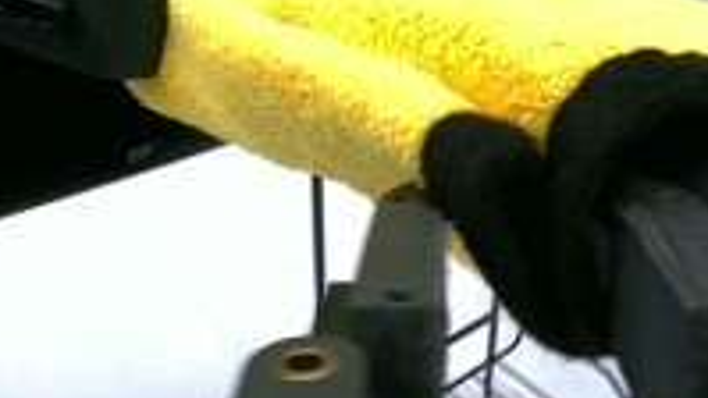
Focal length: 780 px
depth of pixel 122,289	520 millimeters
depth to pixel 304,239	560 millimeters
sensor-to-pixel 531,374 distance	439 millimeters
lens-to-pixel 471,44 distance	140 millimeters
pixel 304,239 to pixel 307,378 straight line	492 millimeters
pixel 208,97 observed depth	182 millimeters
